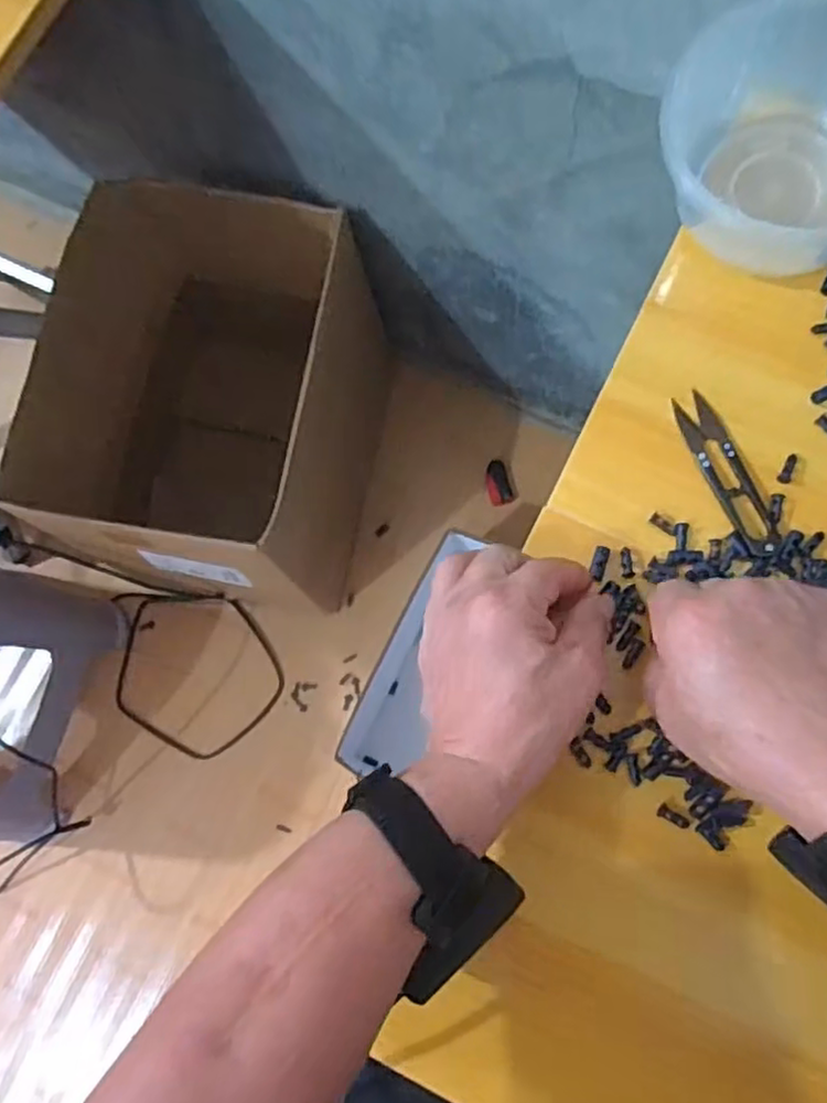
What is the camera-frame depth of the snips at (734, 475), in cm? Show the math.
Opposite edges: (673, 400), (759, 551)
Real span across the line of sight ≈ 9.4 cm
Apparent span = √((759 - 673)² + (551 - 400)²) = 174 px
Focal length ≈ 730 px
Distance from the camera = focal length · real span / apparent span = 730 · 9.4 / 174 = 39.4 cm
